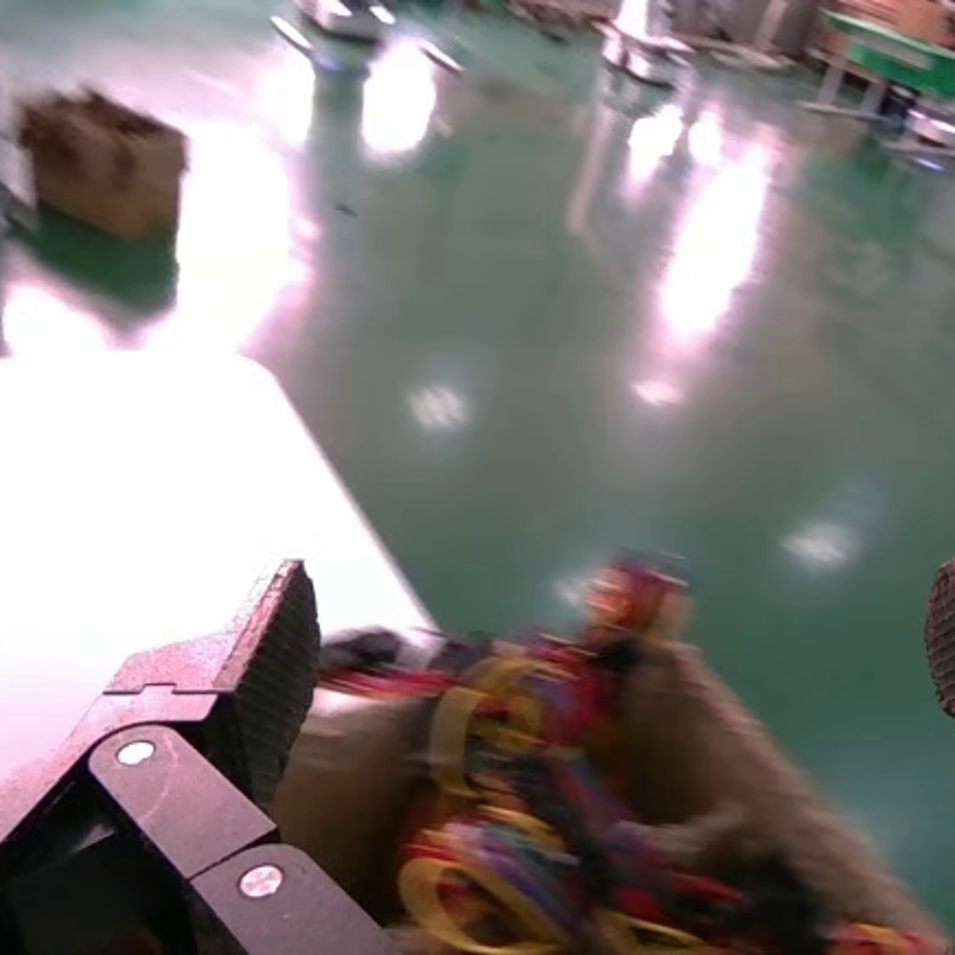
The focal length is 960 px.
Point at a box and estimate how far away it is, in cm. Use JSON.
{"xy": [108, 154], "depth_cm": 265.8}
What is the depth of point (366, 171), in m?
3.793
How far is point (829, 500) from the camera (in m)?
2.644
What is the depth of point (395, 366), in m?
2.631
